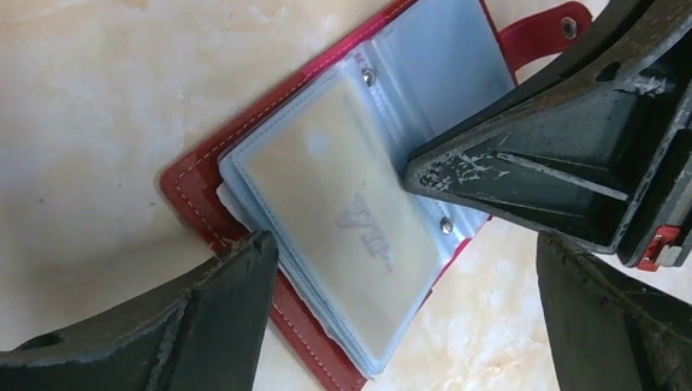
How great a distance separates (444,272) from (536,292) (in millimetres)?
79

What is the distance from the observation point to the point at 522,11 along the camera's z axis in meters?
0.252

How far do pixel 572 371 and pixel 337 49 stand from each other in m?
0.126

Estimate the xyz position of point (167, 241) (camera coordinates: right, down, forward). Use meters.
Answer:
(-0.049, 0.013, 0.151)

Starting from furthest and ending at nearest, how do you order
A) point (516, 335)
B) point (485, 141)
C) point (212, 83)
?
point (516, 335) > point (485, 141) > point (212, 83)

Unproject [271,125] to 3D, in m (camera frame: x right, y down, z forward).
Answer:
(-0.022, -0.021, 0.162)

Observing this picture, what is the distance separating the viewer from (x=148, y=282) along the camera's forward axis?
0.488 ft

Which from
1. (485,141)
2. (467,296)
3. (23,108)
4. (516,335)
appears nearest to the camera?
(23,108)

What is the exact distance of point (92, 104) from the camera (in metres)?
0.138

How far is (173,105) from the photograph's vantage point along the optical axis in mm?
150

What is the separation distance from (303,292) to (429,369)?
82 mm

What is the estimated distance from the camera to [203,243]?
0.157 m

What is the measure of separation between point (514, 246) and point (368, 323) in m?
0.105

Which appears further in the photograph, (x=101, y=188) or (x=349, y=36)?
(x=349, y=36)

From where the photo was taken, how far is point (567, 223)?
7.22 inches

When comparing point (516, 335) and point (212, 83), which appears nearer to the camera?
point (212, 83)

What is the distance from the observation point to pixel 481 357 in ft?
0.794

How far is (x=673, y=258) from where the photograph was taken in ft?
0.543

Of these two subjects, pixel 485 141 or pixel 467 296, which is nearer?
pixel 485 141

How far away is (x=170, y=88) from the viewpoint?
0.490ft

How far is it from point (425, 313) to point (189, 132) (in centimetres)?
12.1

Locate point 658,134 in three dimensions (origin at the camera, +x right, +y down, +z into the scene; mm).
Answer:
(100, -19, 155)
